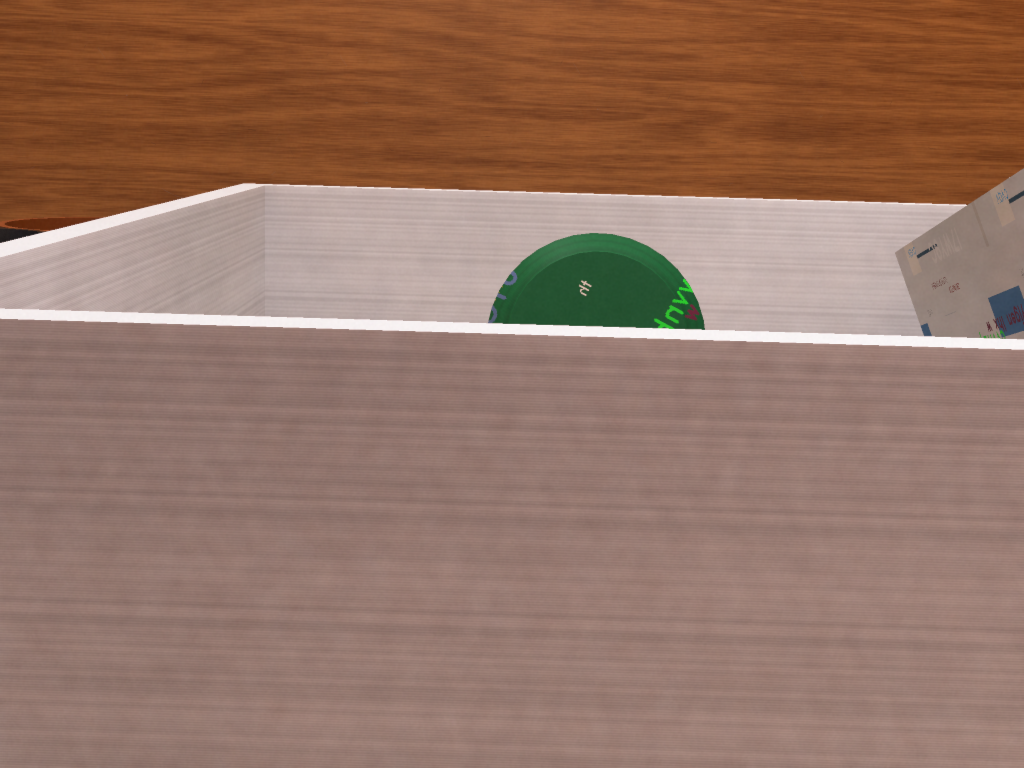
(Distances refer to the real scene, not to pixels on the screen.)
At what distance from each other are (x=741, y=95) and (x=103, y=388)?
2.651 feet

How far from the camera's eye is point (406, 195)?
1.969ft

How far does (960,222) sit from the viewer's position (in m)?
0.473

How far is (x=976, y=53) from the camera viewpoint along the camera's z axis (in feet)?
3.237

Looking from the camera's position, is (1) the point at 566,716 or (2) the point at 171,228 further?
(2) the point at 171,228

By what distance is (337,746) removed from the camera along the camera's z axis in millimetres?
228

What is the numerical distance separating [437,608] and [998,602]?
8.5 cm

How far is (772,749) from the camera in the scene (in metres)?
0.228

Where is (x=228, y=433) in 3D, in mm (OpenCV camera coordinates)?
(-42, 7, 220)

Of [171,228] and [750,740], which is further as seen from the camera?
[171,228]

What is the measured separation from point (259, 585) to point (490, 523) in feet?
0.119

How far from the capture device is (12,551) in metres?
0.223

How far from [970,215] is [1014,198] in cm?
4.1

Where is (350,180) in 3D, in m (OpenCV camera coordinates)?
(-0.105, -0.132, 0.957)

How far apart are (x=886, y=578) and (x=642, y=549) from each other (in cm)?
3.7

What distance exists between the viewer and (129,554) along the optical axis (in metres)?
0.223

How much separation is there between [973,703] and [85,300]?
0.230 m

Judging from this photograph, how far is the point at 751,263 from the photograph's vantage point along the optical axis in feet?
1.980

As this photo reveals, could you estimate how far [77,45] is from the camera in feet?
3.031

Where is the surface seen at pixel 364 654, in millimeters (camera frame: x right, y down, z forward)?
(-23, 41, 226)
